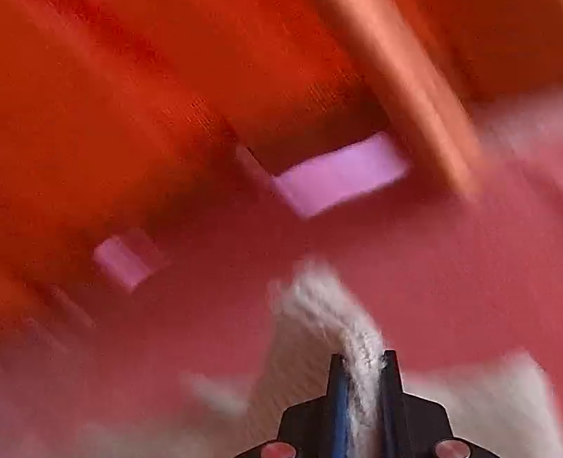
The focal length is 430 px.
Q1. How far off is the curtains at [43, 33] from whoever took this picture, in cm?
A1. 32.1

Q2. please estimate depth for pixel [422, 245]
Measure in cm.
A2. 29.6

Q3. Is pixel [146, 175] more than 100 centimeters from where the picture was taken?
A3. no

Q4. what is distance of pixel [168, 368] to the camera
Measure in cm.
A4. 35.4

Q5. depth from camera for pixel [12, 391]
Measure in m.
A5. 0.558

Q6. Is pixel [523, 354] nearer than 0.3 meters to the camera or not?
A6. yes

